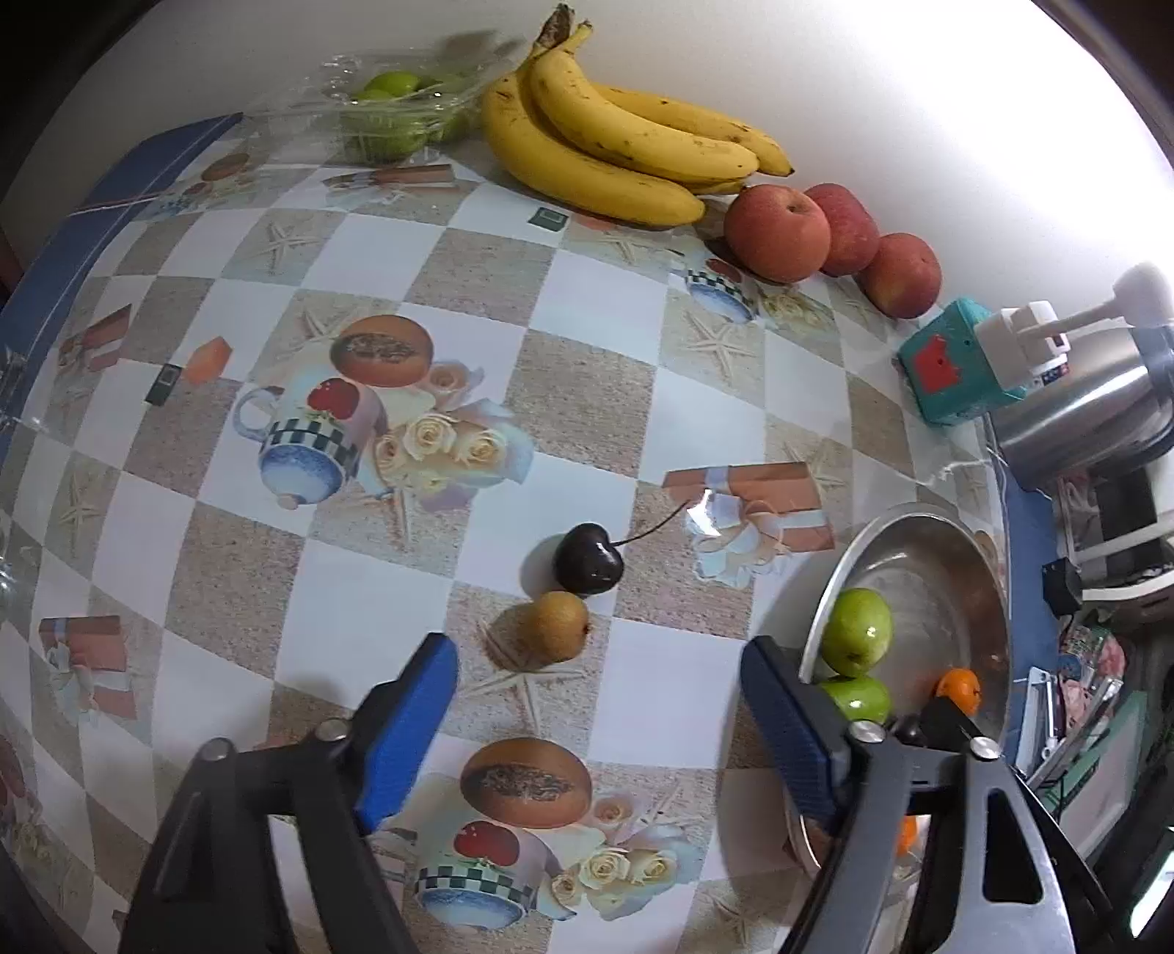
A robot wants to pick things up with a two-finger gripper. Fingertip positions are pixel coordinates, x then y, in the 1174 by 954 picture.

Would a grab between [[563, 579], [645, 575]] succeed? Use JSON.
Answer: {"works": false, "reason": "finger_hits_object"}

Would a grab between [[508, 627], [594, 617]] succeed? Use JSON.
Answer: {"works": true}

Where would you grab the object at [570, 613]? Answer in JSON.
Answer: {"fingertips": [[549, 566], [554, 684]]}

